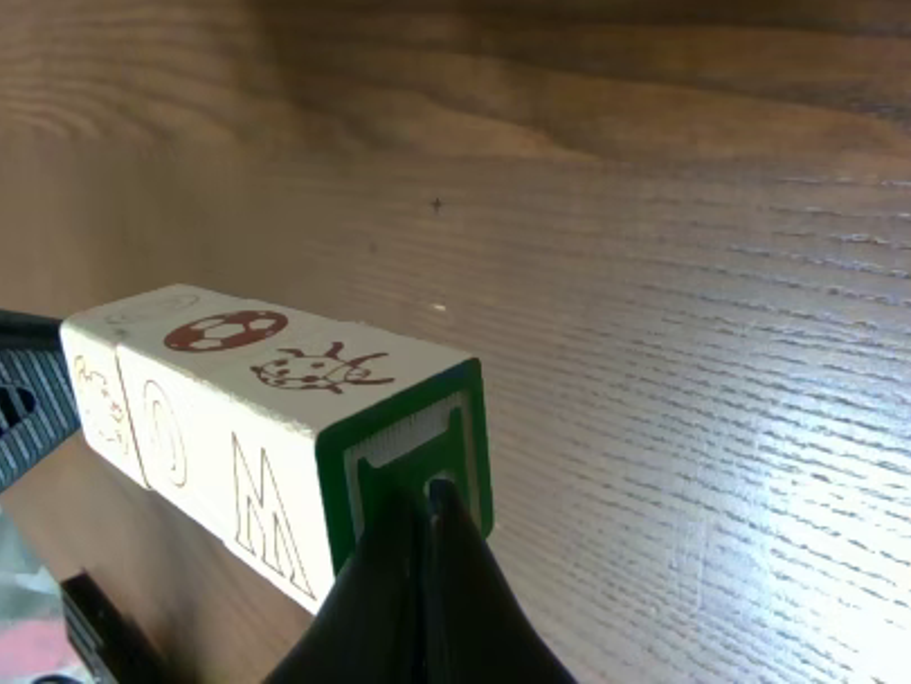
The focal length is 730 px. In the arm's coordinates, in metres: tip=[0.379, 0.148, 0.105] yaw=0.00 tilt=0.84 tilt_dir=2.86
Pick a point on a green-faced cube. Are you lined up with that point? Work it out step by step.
Green-faced cube: pixel (307, 412)
Going straight down, the gripper lands at: (760, 354)
Error right in the image: about -0.012 m
Error up in the image: about 0.016 m (as if seen from straight overhead; perspective puts the point's pixel below the landing spot)
Image right, in the arm's axes = (cos(yaw), sin(yaw)) = (cos(0.00), sin(0.00)) = (1.000, 0.000)
Image up, in the arm's axes = (-sin(yaw), cos(yaw)) = (0.000, 1.000)
Move = error right * image right + error up * image up = -0.012 * (1.000, 0.000) + 0.016 * (0.000, 1.000) = (-0.012, 0.016) m
Target = tip + move = (0.379, 0.148) + (-0.012, 0.016) = (0.367, 0.164) m
Length of the move = sqrt((-0.012)^2 + 0.016^2) = 0.02000 m
Lined up (within 0.02 m)? 0.02000 >= 0.02, so no
